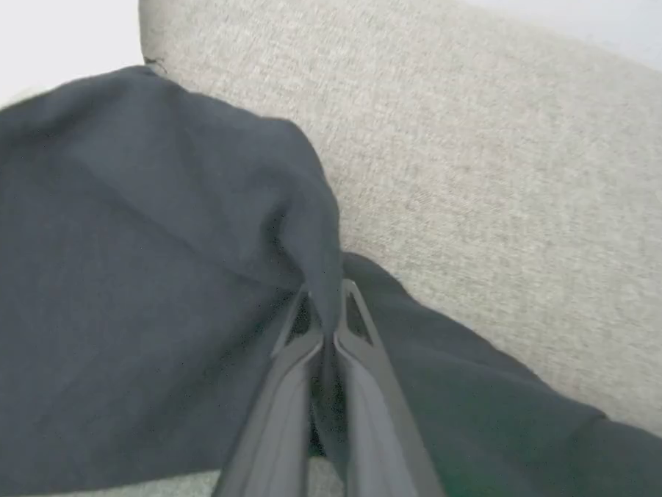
camera range to pixel column 395, row 223:
13.4 centimetres
pixel column 156, row 327 distance to camera:
10.4 centimetres
pixel column 476, row 312 z distance from camera:
12.7 centimetres
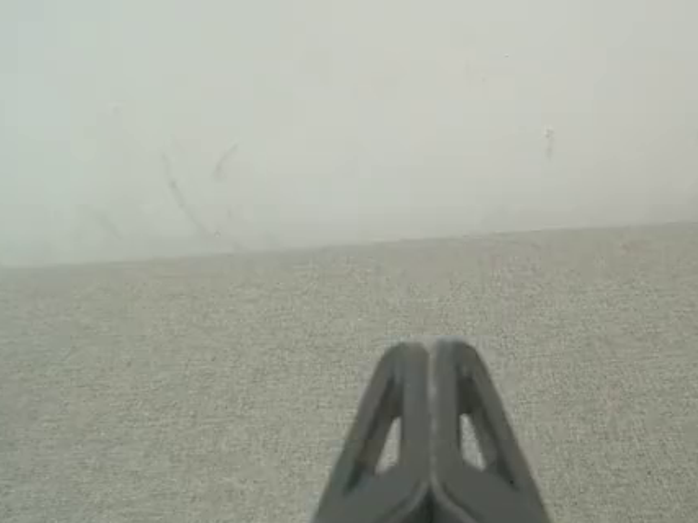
camera range to pixel column 371, row 295:
39.2 centimetres
pixel column 172, row 447 distance to camera:
31.1 centimetres
pixel column 672, row 257 z distance from camera:
38.7 centimetres
